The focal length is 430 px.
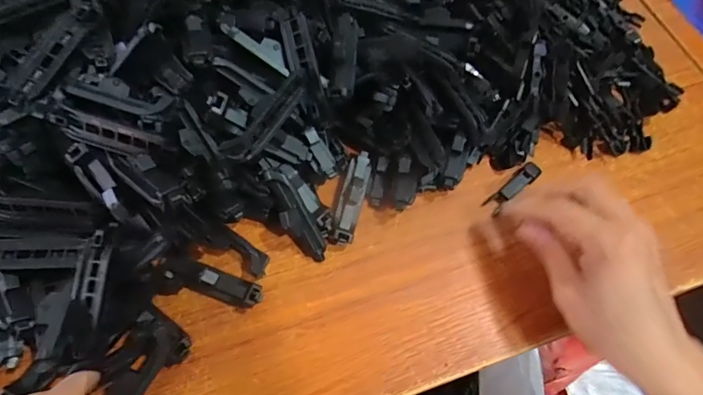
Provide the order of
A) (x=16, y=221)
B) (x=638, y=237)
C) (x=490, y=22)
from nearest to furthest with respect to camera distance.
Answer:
1. (x=638, y=237)
2. (x=16, y=221)
3. (x=490, y=22)

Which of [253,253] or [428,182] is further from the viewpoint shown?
[428,182]

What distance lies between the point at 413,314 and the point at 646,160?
0.243 m

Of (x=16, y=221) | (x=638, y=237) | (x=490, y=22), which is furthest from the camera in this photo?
(x=490, y=22)

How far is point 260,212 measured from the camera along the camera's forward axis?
0.998 ft

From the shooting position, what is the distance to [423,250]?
1.043 ft

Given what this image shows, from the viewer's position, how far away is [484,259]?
316mm

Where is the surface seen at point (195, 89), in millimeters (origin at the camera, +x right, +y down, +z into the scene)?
(-98, -68, 268)

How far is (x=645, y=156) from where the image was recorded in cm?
36.0

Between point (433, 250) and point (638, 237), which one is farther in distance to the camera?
point (433, 250)

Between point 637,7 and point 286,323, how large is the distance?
464 millimetres

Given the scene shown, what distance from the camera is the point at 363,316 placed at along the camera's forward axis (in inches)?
11.52

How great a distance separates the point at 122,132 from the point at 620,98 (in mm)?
388

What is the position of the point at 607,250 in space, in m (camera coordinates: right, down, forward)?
(0.143, 0.029, 0.238)

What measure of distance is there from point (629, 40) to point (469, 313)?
27.1 cm

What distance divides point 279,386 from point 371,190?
15.2 cm

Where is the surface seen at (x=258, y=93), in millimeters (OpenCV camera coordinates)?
(-61, -68, 281)

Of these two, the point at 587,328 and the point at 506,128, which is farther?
the point at 506,128

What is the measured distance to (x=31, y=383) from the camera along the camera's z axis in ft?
0.843

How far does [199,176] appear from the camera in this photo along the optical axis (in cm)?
28.9

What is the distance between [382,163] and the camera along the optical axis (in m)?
0.330

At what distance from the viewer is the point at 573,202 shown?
0.266 metres

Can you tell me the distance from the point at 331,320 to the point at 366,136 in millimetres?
140
